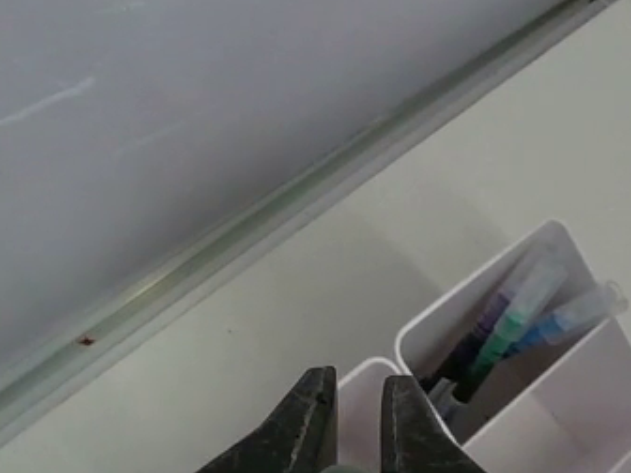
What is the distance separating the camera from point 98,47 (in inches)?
11.80

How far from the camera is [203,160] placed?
0.41m

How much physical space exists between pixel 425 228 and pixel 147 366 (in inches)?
7.09

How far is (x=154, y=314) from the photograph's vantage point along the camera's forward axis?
17.17 inches

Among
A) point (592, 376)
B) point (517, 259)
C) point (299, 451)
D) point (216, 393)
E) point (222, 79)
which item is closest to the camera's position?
point (299, 451)

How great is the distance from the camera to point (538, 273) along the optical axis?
1.016 feet

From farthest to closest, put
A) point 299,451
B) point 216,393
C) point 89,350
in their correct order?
1. point 89,350
2. point 216,393
3. point 299,451

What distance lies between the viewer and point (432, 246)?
1.450ft

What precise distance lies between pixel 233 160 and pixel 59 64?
0.492 feet

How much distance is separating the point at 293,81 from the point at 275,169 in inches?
3.10

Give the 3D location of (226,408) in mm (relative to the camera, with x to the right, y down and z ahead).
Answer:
(-48, 93, 396)

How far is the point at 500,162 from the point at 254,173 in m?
0.15

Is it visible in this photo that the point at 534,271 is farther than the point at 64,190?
No

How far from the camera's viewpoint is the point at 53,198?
0.35 metres

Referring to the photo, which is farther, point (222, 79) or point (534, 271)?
point (222, 79)

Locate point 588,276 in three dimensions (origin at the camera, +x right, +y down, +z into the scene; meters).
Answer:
(0.117, 0.017, 0.305)

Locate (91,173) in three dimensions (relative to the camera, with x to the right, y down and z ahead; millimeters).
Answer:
(-102, -28, 355)

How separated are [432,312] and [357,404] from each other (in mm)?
46

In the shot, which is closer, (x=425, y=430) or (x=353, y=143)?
(x=425, y=430)

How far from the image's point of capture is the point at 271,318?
16.50 inches

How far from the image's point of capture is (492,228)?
44.9cm

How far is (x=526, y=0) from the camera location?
53.9cm

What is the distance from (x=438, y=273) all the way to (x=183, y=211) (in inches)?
6.02
